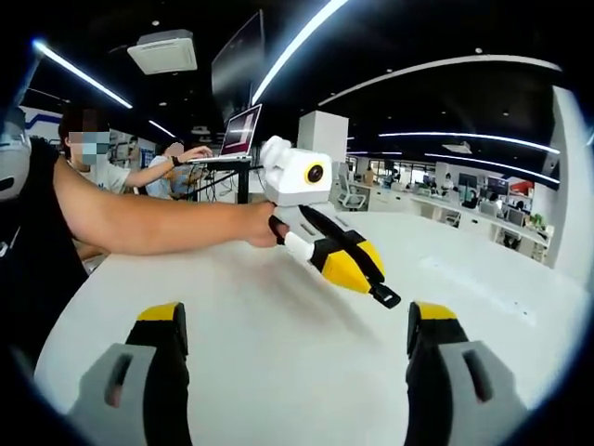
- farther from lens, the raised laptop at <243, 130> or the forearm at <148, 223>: the raised laptop
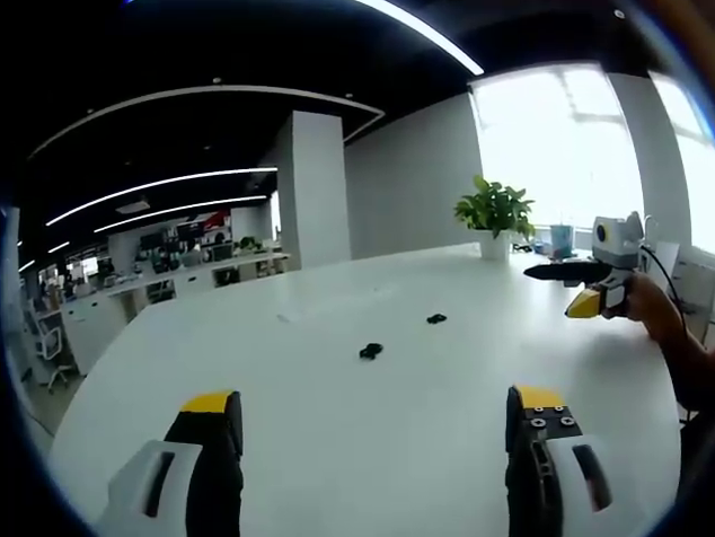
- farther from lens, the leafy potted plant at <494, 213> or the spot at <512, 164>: the spot at <512, 164>
